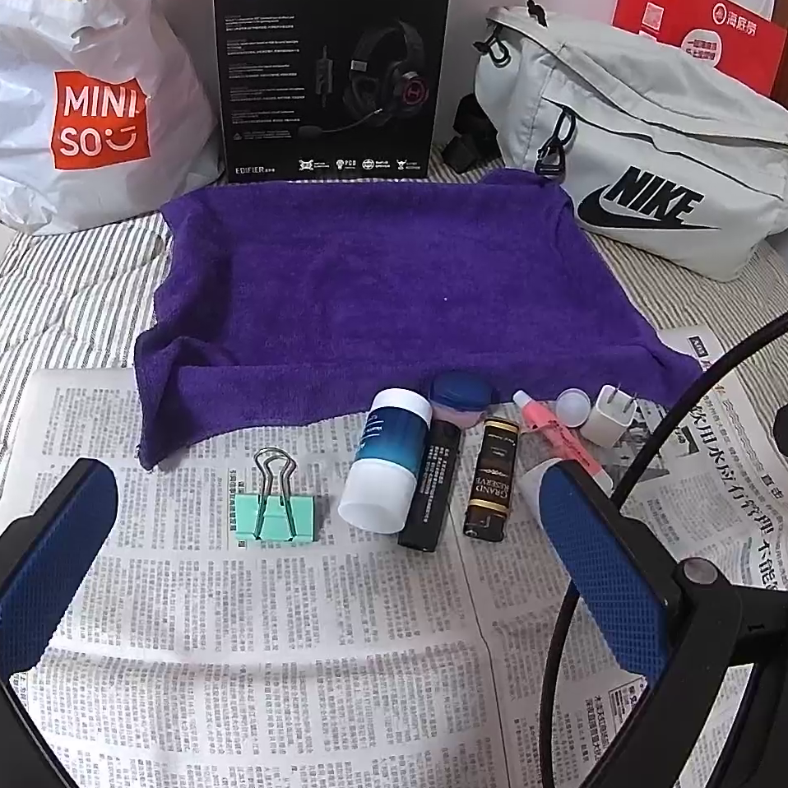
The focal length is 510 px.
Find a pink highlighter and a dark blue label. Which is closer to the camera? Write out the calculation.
Pink highlighter: at (536, 417), depth ≈ 29.2 cm
Dark blue label: at (395, 432), depth ≈ 26.0 cm
Comparison: 26.0 < 29.2
Closer to the camera: dark blue label
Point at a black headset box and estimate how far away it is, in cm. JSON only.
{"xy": [326, 42], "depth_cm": 40.0}
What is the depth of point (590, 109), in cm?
38.5
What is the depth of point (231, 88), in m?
0.424
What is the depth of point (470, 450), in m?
0.289
